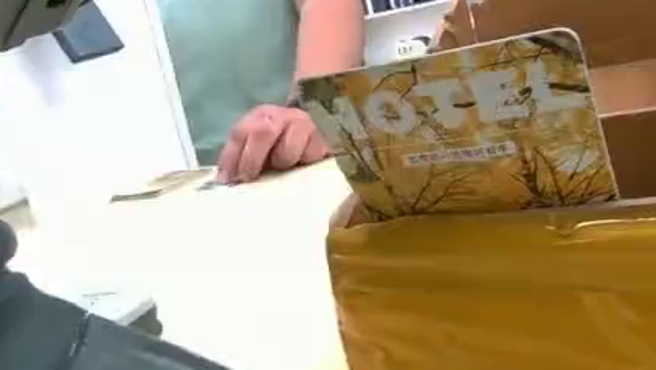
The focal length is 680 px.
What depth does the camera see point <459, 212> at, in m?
0.138 m
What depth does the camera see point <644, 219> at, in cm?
11.6 cm
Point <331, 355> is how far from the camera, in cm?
25.8 cm
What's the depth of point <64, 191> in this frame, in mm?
655 mm
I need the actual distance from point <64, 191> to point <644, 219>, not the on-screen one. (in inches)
24.1 in
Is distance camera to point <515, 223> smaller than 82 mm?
No
